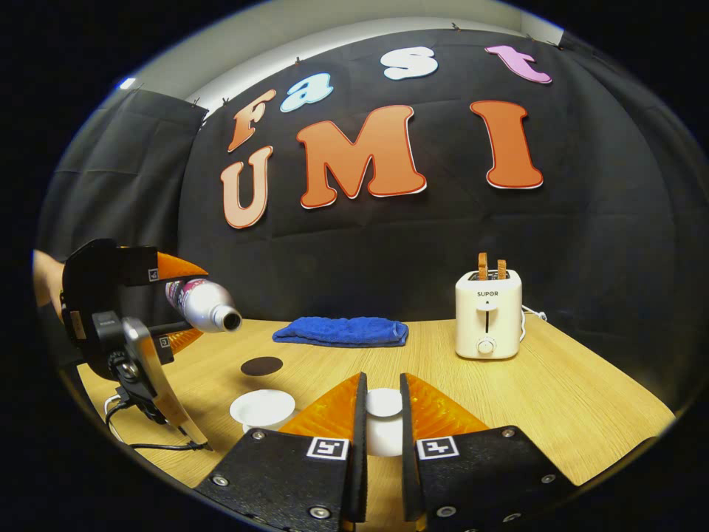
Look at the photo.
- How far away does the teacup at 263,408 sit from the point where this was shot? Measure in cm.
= 19.8
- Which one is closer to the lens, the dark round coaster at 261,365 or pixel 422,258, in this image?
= dark round coaster at 261,365
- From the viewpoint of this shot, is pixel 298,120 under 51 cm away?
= No
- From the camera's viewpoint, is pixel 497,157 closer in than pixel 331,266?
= Yes
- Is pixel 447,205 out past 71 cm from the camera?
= No
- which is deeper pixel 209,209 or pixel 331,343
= pixel 209,209
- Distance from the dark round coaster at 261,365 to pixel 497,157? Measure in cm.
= 74.4
